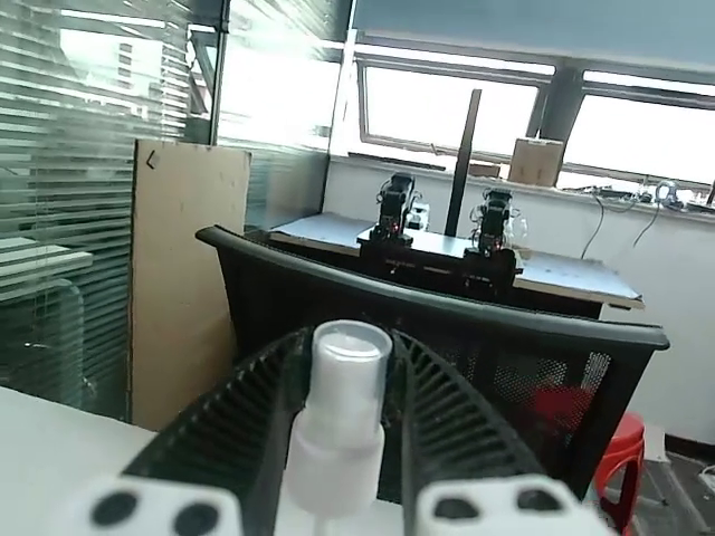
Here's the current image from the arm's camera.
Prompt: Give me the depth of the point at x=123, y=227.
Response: 0.934 m.

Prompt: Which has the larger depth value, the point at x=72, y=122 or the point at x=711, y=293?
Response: The point at x=711, y=293.

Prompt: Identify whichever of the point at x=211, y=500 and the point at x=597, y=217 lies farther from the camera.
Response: The point at x=597, y=217.

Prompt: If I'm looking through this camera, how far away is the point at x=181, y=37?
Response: 1.007 m.

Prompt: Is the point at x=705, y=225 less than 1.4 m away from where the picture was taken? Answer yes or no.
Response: No.

